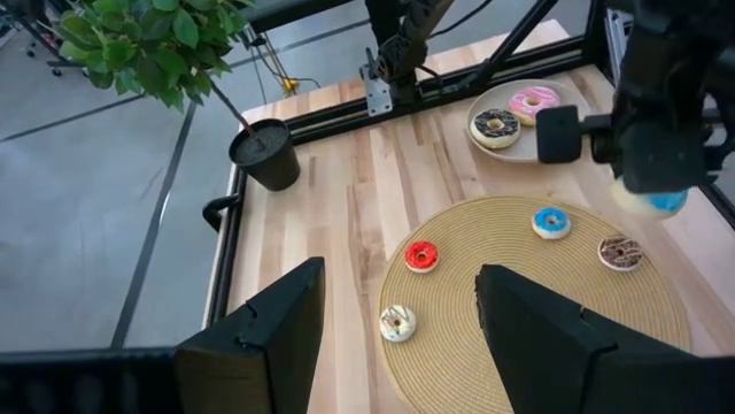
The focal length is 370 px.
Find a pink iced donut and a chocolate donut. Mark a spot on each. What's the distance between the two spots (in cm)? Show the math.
Pink iced donut: at (536, 98), depth ~ 64.5 cm
Chocolate donut: at (496, 125), depth ~ 63.4 cm
Difference in the image plane ~ 9.0 cm
Depth difference = 64.5 - 63.4 = 1.1 cm
Straight-line distance = sqrt(difference in the image plane**2 + depth difference**2) = sqrt(9.0**2 + 1.1**2) = 9.1 cm
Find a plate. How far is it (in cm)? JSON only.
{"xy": [521, 153], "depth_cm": 61.5}
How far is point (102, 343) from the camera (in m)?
1.72
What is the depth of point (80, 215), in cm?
237.5
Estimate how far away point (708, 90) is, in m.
0.27
